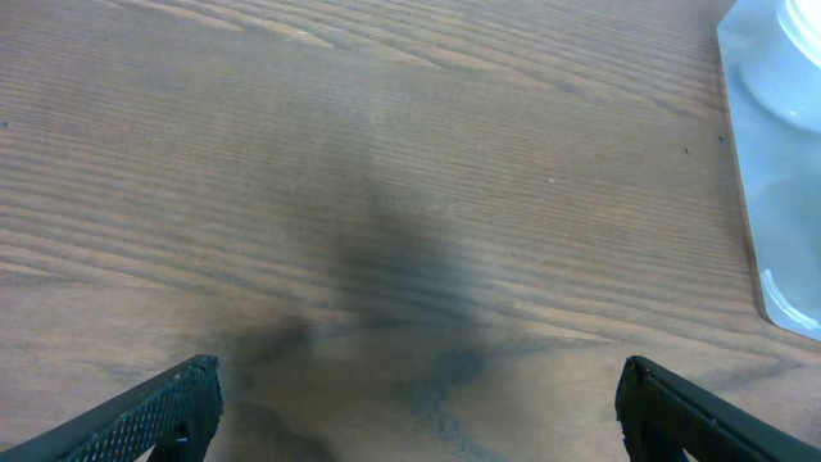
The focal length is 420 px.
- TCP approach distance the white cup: 10.0 inches
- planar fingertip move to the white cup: Right 10.5 inches, up 2.0 inches
